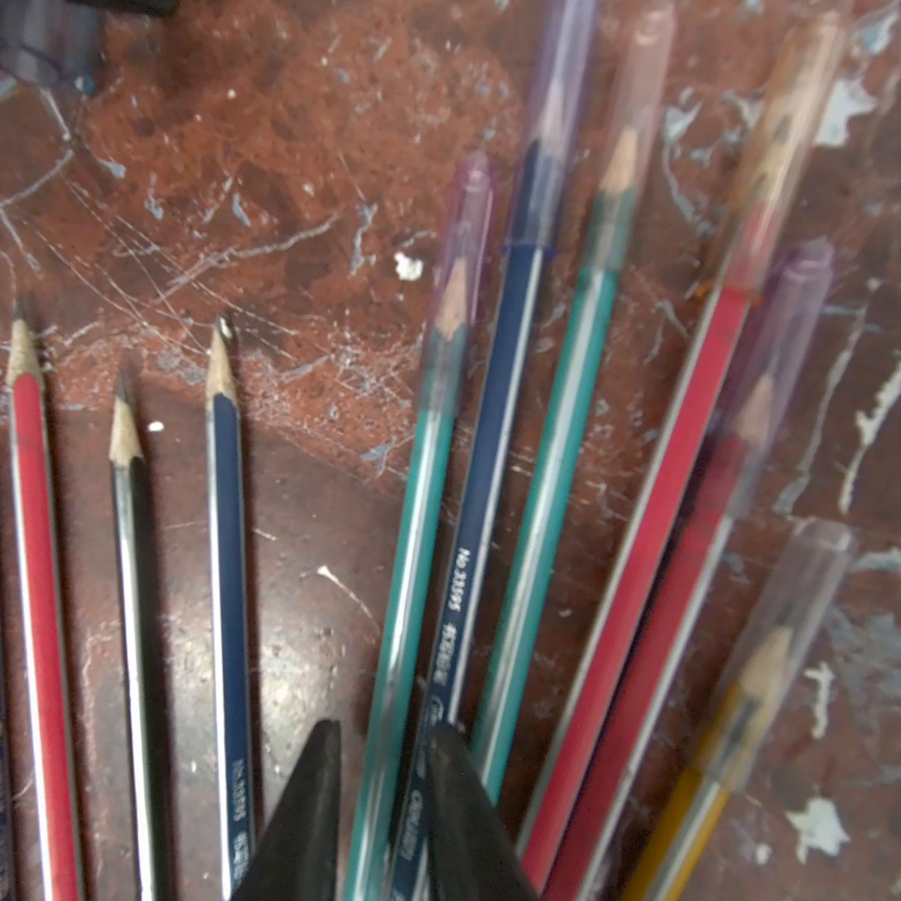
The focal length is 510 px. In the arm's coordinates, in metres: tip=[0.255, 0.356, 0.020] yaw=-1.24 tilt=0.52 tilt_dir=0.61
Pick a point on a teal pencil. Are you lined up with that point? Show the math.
Teal pencil: pixel (457, 276)
Going straight down, the gripper lands at: (387, 728)
Error right in the image ≈ 0.014 m
Error up in the image ≈ 0.084 m
Image right, in the arm's axes = (cos(yaw), sin(yaw)) = (cos(-1.24), sin(-1.24)) = (0.325, -0.946)
Image up, in the arm's axes = (-sin(yaw), cos(yaw)) = (0.946, 0.325)
Move = error right × image right + error up × image up = 0.014 × (0.325, -0.946) + 0.084 × (0.946, 0.325) = (0.084, 0.014) m
Goal = tip + move = (0.255, 0.356) + (0.084, 0.014) = (0.339, 0.370) m
Distance to move = √(0.084² + 0.014²) = 0.085 m
Lined up (within 0.02 m)? 0.085 ≥ 0.02, so no
